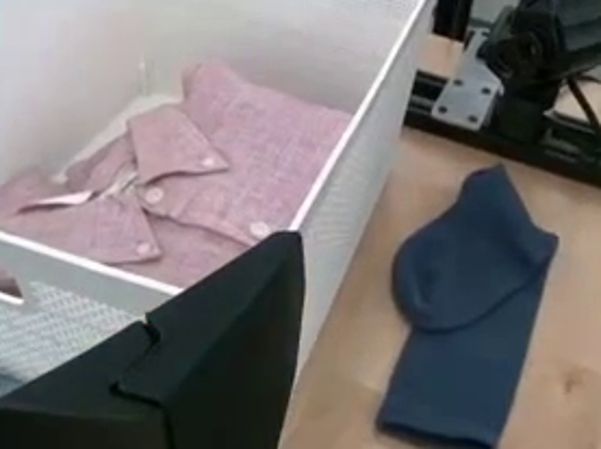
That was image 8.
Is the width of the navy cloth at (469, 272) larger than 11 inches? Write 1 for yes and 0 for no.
0
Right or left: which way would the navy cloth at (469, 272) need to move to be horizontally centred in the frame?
left
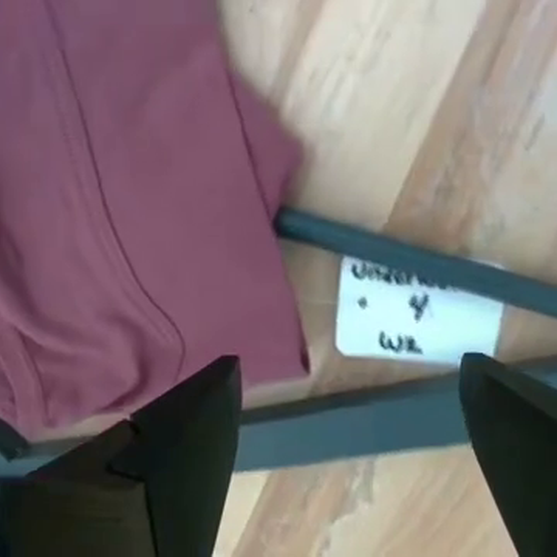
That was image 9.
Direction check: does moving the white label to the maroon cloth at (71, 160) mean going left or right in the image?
left
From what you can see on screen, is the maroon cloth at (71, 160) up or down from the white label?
up
